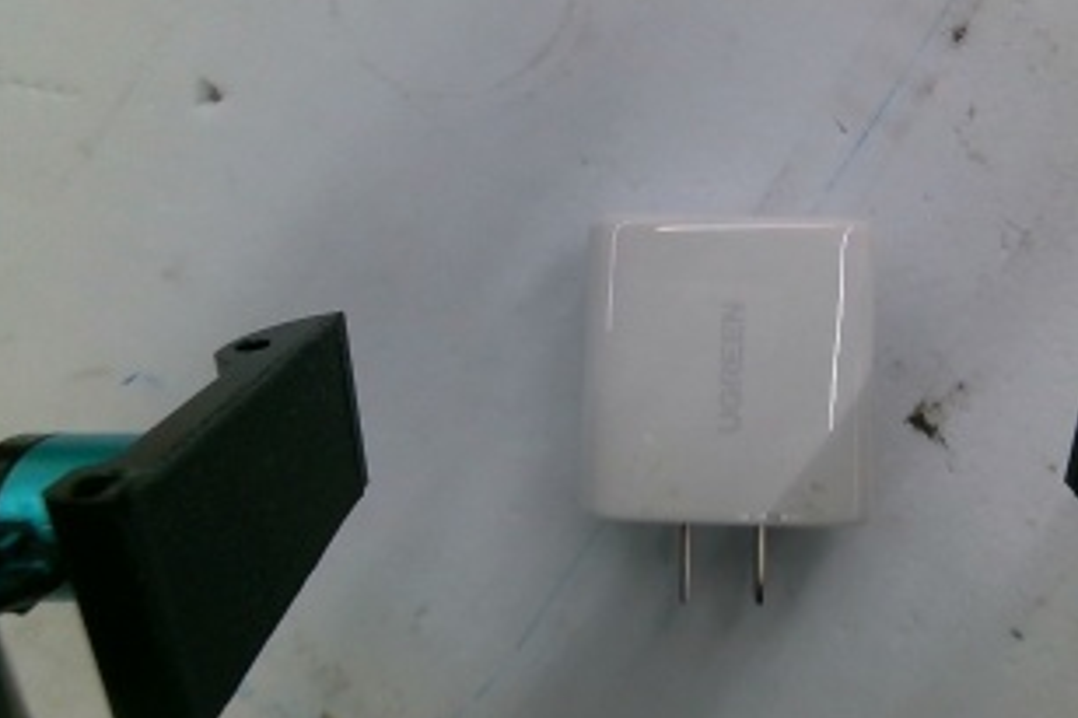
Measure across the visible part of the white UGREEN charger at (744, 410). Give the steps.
True span ≈ 4.4 cm
Opposite edges: (585, 408), (869, 413)
Span in pixels = √((869 − 585)² + (413 − 408)²) = 284 px
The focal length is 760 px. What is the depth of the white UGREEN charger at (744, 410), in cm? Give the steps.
Distance = focal length × true span ÷ span in pixels = 760 × 4.4 ÷ 284 = 11.8 cm
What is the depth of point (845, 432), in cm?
11.6
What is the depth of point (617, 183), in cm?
14.7
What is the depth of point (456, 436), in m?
0.144
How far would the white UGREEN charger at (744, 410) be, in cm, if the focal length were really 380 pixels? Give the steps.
Distance = focal length × true span ÷ span in pixels = 380 × 4.4 ÷ 284 = 5.9 cm
